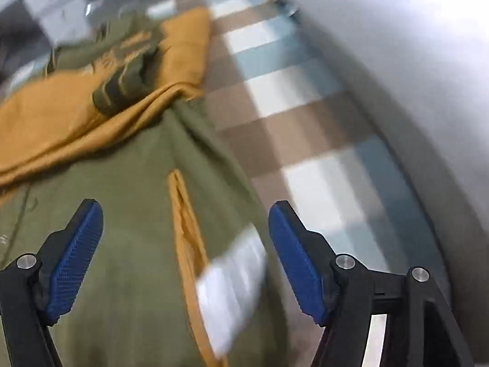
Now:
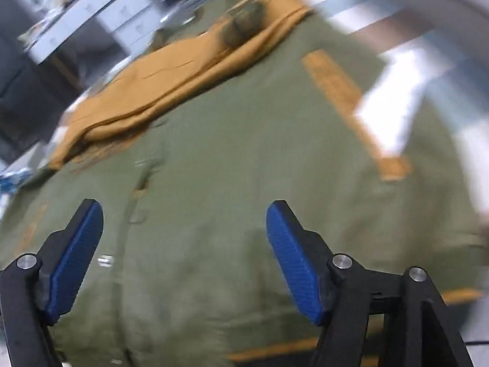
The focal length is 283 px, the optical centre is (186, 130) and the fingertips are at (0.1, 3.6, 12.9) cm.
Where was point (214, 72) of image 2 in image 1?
[76, 148]
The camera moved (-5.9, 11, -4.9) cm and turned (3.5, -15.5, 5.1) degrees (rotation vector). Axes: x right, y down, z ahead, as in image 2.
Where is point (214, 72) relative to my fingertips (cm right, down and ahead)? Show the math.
Same point in image 1: (76, 148)
Lens distortion: small
Corrected for the turn = (76, 148) rotated by (-3.5, 15.5, -5.1) degrees = (160, 170)
Shift in y = 170 - 72 = 98 px
Pixels from centre = 170 - 130 = 40 px
Depth = (focal length * move down - pixels from centre * move ahead) / shift = (283 * 11 - 40 * (-4.9)) / 98 = (3113 - (-196)) / 98 = 3309 / 98 = 33.8 cm
Right of the camera = (x - centre x) * depth / focal length = (214 - 186) * 33.8 / 283 = 3.3 cm
Down from the camera = (y - centre y) * depth / focal length = (72 - 130) * 33.8 / 283 = -6.9 cm
From the fingertips = (right, down, depth) - fingertips = (3.3, -6.9, 33.8) - (0.1, 3.6, 12.9) = (3.2, -10.5, 20.9) cm
Between the fingers? no
